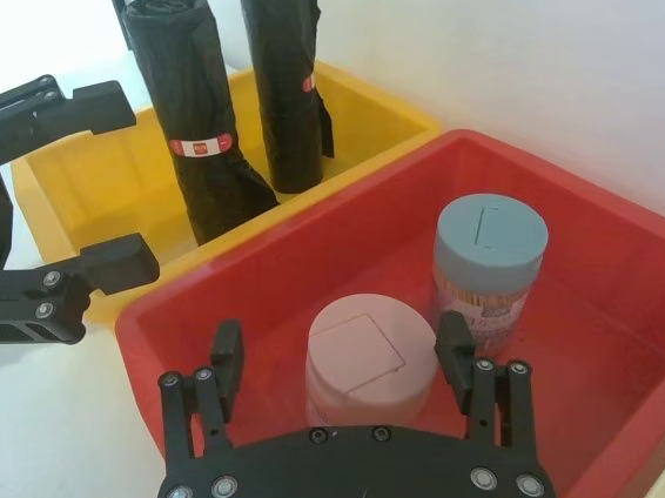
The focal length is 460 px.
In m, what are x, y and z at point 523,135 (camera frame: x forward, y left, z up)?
(0.311, -0.128, 0.076)

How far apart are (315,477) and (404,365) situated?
0.216ft

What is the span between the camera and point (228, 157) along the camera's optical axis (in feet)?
0.858

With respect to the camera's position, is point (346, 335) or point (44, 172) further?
point (44, 172)

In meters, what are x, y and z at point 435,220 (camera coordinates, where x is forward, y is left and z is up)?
(0.312, -0.069, 0.019)

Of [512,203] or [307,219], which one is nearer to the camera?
[512,203]

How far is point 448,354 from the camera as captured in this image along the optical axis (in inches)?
6.10

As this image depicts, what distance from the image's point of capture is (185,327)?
22.5 cm

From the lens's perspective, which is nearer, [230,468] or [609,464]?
[230,468]

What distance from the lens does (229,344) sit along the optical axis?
15.2 cm

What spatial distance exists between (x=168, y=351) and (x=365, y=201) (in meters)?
0.129

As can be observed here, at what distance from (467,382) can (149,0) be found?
21.0 centimetres

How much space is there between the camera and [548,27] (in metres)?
0.266

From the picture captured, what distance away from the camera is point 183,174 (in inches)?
10.38

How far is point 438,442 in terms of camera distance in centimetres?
11.3

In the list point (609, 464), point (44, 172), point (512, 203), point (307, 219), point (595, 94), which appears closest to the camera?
point (609, 464)

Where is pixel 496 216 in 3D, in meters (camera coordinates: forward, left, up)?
(0.212, -0.075, 0.015)

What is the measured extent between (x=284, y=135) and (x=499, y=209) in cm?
15.7

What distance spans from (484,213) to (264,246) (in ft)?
0.348

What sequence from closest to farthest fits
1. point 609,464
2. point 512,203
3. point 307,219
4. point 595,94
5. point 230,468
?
point 230,468, point 609,464, point 512,203, point 307,219, point 595,94

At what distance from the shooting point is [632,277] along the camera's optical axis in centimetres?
23.9

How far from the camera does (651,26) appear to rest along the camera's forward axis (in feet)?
0.747

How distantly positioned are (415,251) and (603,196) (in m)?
0.110
